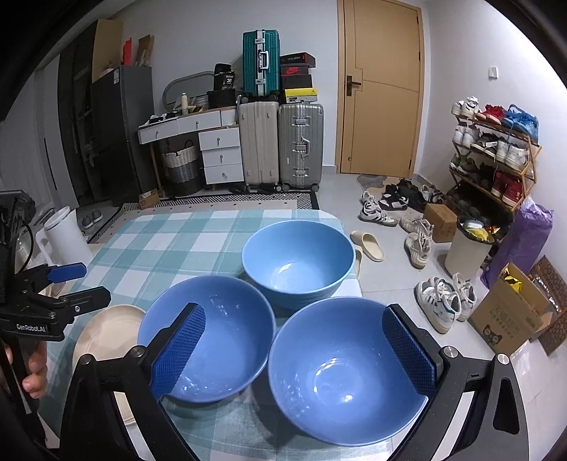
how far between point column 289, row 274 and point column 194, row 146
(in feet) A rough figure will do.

7

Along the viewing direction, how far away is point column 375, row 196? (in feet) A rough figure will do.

7

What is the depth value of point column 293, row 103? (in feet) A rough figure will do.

6

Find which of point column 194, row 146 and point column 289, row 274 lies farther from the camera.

point column 194, row 146

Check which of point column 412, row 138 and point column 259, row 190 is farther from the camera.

point column 412, row 138

